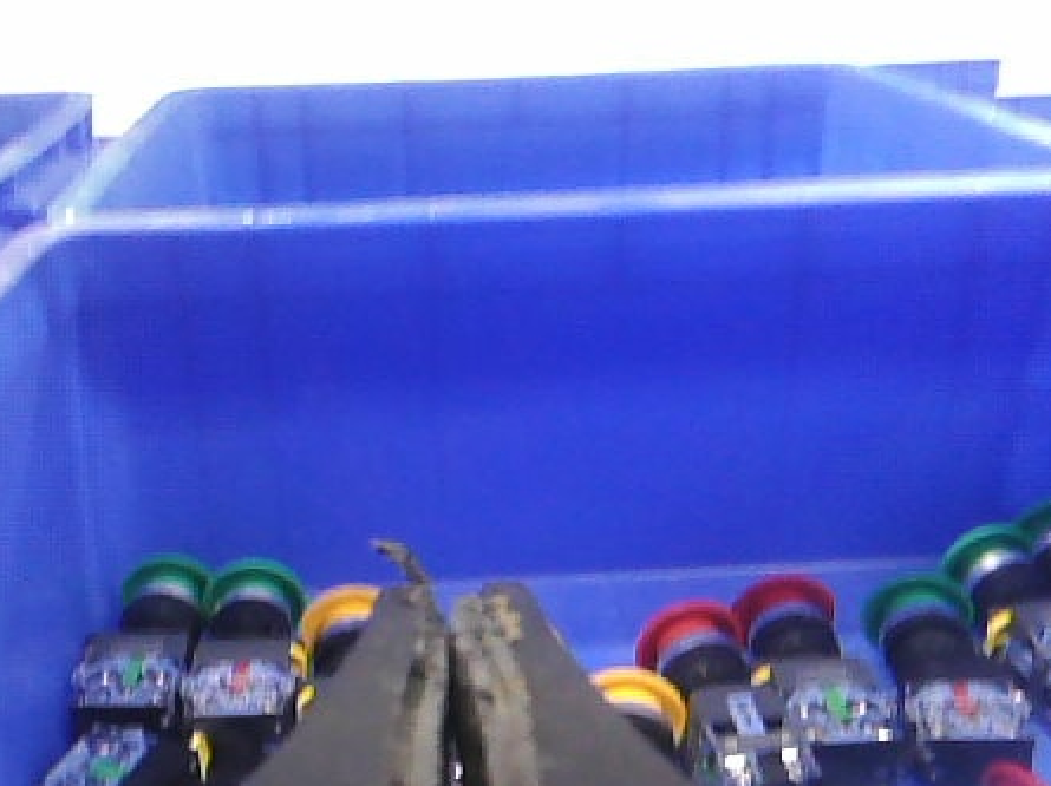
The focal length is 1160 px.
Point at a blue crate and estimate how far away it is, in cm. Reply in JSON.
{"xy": [697, 126], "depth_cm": 74.2}
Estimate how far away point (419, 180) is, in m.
0.75
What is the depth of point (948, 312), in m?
0.44
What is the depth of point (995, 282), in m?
0.44
